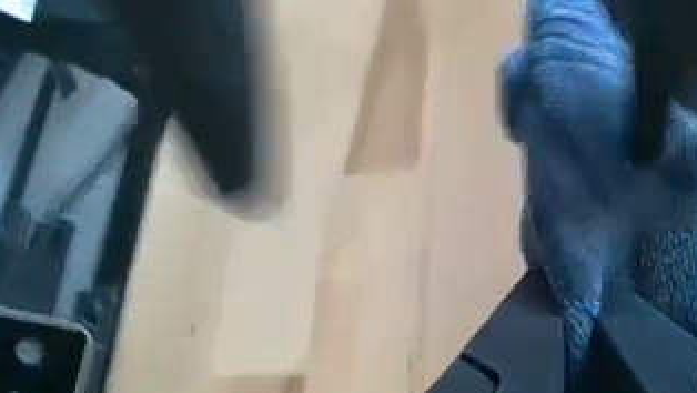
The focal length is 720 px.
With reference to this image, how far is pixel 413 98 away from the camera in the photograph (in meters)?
0.270

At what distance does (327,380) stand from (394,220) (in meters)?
0.058

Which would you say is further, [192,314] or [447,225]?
[192,314]

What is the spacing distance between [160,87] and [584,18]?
6.4 cm

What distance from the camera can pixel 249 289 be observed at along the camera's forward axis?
0.924 ft

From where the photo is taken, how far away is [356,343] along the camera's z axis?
0.809 ft

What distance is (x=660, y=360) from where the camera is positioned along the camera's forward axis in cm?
6.8

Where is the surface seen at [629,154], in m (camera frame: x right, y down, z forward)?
(0.041, -0.006, 0.100)

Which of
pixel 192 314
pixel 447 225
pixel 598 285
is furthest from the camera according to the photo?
pixel 192 314

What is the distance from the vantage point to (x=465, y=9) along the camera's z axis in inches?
10.68

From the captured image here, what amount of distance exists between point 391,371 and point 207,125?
0.146 metres

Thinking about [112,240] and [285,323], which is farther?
[112,240]

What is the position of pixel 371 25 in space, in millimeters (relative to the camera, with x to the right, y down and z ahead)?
(10, -70, 297)

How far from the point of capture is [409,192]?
25.6 centimetres

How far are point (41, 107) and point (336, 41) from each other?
201.7 cm

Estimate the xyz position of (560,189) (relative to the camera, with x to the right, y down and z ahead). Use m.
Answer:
(0.030, -0.001, 0.099)

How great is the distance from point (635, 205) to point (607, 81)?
1.9 cm

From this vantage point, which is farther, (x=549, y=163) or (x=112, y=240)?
(x=112, y=240)

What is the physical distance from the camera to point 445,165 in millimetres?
251

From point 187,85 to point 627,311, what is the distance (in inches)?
2.61

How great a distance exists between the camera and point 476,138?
24.7 cm

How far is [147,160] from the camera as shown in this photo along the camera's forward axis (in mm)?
345

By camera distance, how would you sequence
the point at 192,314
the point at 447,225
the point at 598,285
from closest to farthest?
the point at 598,285 < the point at 447,225 < the point at 192,314
